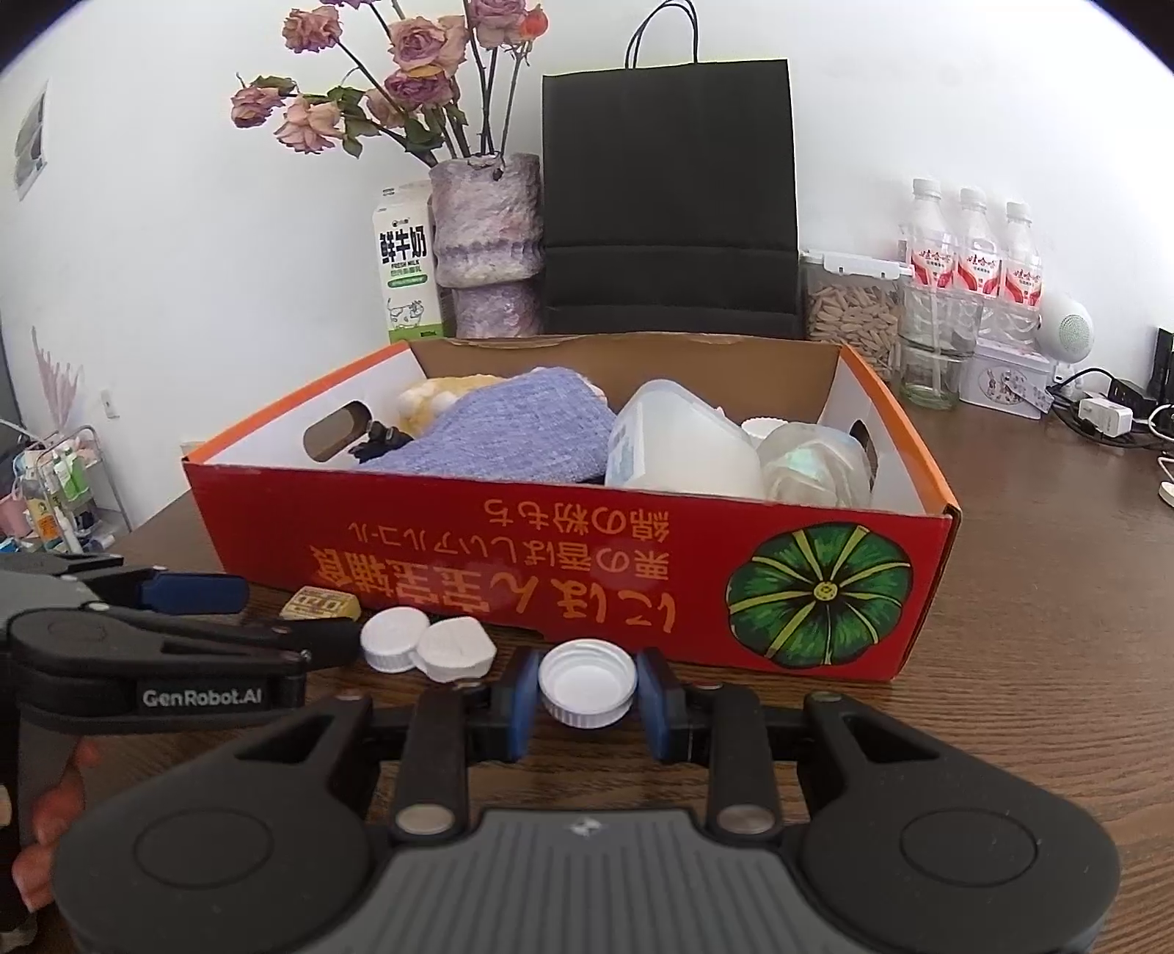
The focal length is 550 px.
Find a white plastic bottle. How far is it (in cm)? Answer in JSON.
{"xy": [980, 260], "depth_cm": 42.4}
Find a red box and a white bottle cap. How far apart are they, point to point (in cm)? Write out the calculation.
Red box: pixel (715, 581), depth ≈ 16.5 cm
White bottle cap: pixel (585, 677), depth ≈ 12.9 cm
Offset across the image ≈ 4.5 cm
Depth offset = 16.5 - 12.9 = 3.6 cm
Distance = sqrt(offset across the image^2 + depth offset^2) = sqrt(4.5^2 + 3.6^2) = 5.8 cm
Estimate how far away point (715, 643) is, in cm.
18.0
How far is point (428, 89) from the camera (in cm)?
37.4
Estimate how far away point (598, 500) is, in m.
0.160
